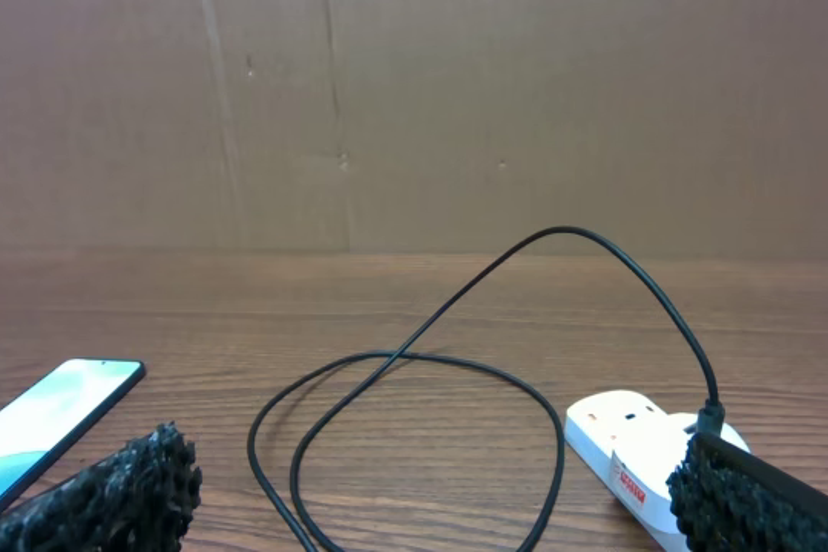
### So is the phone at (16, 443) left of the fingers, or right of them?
left

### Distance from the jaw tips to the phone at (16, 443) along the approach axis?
Looks like 186 mm.

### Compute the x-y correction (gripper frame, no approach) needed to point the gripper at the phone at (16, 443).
You'd move 296 mm left and 176 mm down.

